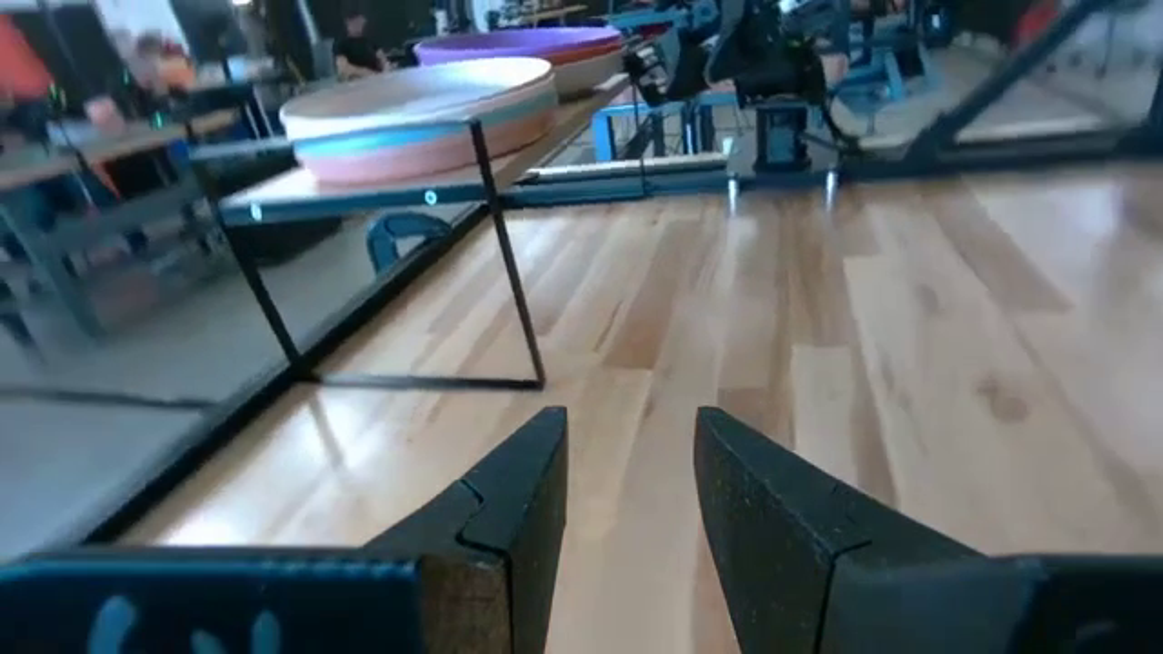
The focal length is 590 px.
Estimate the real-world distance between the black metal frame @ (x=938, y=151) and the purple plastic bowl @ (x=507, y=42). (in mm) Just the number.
479
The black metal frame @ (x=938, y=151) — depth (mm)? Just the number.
633
